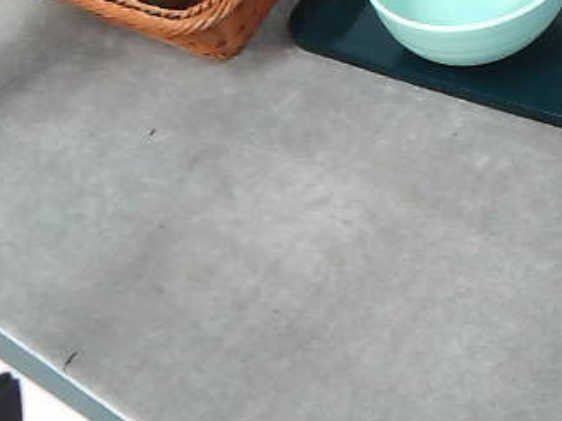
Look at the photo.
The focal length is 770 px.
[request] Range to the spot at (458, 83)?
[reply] approx. 17.8 inches
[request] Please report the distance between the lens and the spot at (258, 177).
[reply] approx. 18.2 inches
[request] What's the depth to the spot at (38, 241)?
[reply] approx. 19.2 inches
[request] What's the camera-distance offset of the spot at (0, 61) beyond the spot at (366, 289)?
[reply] approx. 7.8 inches
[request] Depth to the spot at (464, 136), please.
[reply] approx. 17.2 inches
